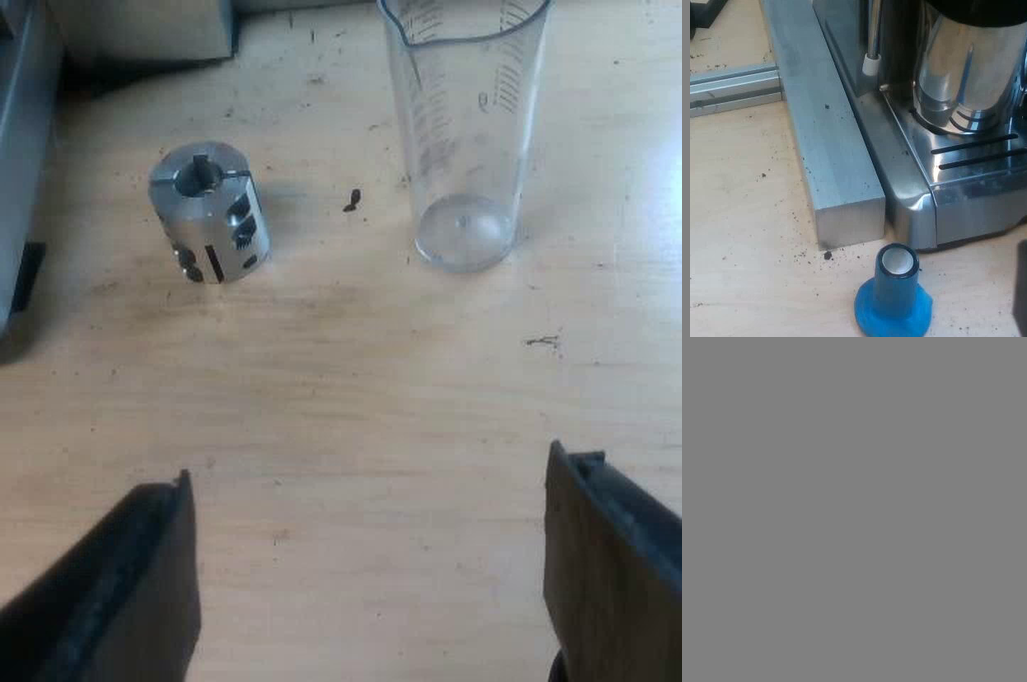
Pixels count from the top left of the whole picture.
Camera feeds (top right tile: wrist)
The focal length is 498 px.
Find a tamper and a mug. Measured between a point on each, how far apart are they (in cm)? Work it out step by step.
Tamper: at (894, 300), depth ~ 29.8 cm
Mug: at (973, 57), depth ~ 32.2 cm
Gap across the image ~ 15.9 cm
Depth gap = 32.2 - 29.8 = 2.4 cm
Distance = sqrt(gap across the image**2 + depth gap**2) = sqrt(15.9**2 + 2.4**2) = 16.1 cm
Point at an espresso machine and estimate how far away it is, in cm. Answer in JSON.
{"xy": [982, 205], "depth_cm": 34.0}
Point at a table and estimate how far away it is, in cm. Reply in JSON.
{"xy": [701, 205], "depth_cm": 41.4}
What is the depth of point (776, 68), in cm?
49.1
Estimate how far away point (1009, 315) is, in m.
0.331
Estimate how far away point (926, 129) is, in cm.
37.4
